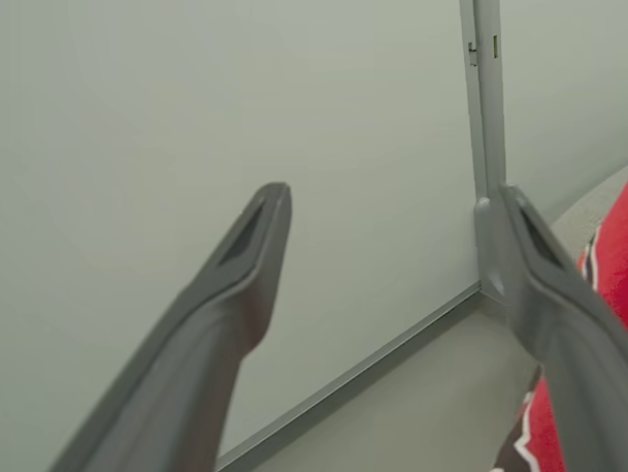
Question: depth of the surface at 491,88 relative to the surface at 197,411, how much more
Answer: 68.0 cm

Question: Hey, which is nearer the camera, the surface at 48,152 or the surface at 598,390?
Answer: The surface at 598,390

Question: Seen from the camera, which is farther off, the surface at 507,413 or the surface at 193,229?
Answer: The surface at 507,413

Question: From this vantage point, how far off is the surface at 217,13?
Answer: 50.1 cm

